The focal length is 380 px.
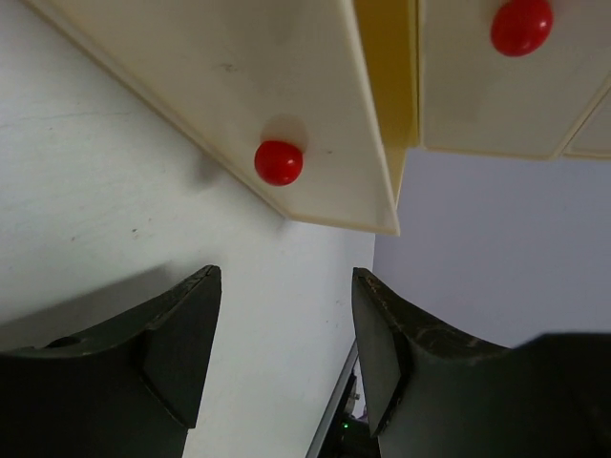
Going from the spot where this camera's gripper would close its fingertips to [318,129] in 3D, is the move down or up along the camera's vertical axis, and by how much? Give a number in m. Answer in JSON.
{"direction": "up", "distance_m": 0.049}

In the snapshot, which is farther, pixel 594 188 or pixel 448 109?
pixel 594 188

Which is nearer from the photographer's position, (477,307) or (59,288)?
(59,288)

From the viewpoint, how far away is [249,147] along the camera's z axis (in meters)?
0.146

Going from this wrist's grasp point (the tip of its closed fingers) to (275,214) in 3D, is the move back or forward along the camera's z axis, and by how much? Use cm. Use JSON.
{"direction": "forward", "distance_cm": 9.7}

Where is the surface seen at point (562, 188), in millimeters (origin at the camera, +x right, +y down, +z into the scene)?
(416, -70, 584)

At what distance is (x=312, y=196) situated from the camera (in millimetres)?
188

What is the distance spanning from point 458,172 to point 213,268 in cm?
58.5

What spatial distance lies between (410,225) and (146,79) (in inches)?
24.90

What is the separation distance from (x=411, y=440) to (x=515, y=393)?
0.041 meters

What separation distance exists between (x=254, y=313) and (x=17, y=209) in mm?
161

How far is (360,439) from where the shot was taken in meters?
0.521

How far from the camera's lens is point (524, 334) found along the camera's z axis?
69.0cm

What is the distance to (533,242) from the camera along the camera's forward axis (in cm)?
62.9

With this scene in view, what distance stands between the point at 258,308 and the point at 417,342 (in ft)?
0.585

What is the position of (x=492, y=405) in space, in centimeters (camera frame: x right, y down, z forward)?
(2.4, 2.1, 4.6)

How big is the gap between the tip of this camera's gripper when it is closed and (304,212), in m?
0.080

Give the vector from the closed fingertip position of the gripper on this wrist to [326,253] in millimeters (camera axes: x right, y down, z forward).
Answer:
(33, 4, 225)

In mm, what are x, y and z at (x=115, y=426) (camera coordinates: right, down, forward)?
(-34, 36, 68)

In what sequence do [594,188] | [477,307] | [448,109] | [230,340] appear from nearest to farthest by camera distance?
[448,109] < [230,340] < [594,188] < [477,307]

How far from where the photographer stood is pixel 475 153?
0.723 feet

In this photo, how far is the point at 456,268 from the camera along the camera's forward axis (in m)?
0.692

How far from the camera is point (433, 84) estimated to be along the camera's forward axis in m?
0.174

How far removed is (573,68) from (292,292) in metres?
0.220

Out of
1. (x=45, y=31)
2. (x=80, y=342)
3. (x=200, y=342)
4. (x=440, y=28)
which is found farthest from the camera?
(x=440, y=28)

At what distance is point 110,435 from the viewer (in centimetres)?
6.9

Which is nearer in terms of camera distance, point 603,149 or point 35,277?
point 35,277
